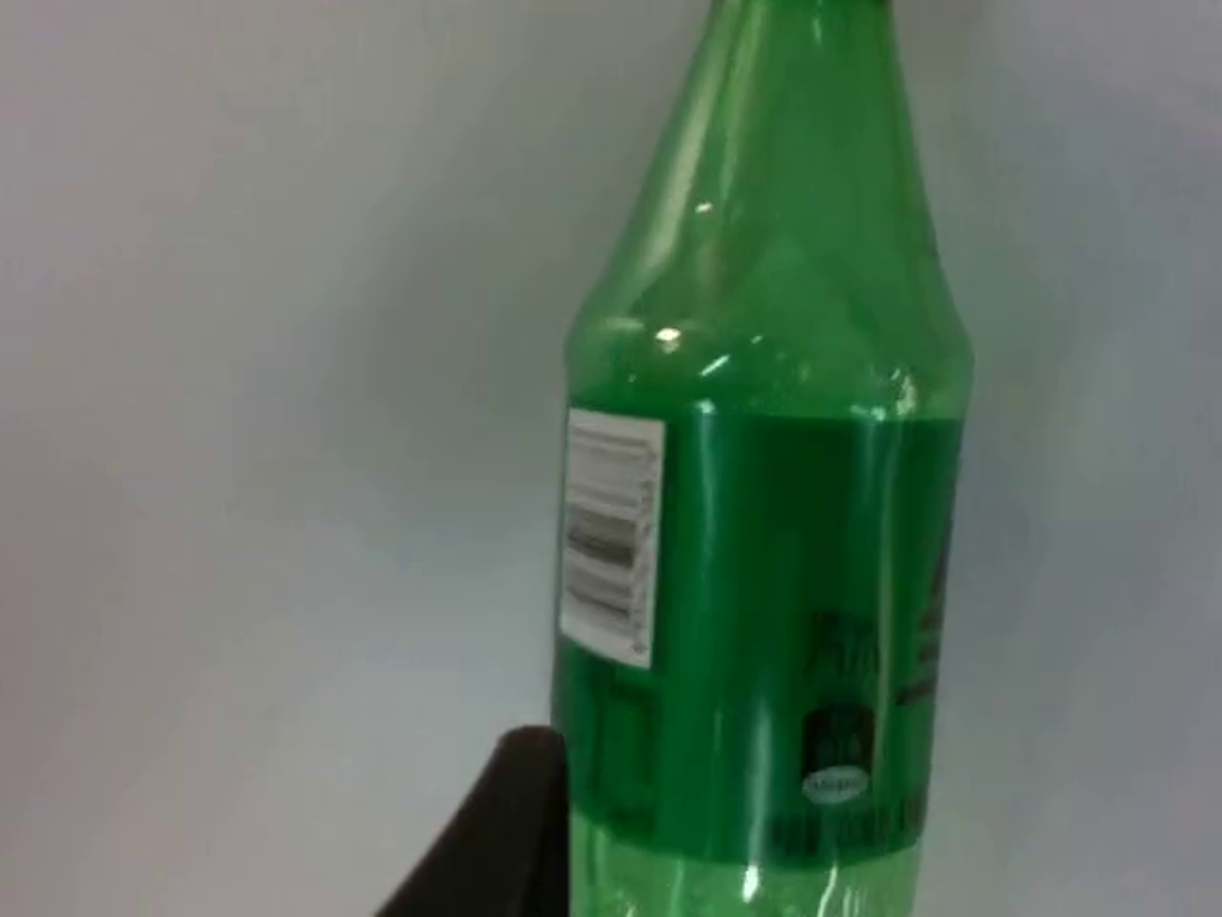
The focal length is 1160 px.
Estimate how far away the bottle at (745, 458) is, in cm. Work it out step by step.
Actual size: about 5.8 cm
Endpoints: (566, 451), (959, 468)
Apparent size = sqrt((959 - 566)^2 + (468 - 451)^2) = 393 px
Depth = focal length * actual size / apparent size = 1160 * 5.8 / 393 = 17.1 cm
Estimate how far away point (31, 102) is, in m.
0.210
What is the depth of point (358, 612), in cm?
22.1
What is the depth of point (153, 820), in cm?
22.5
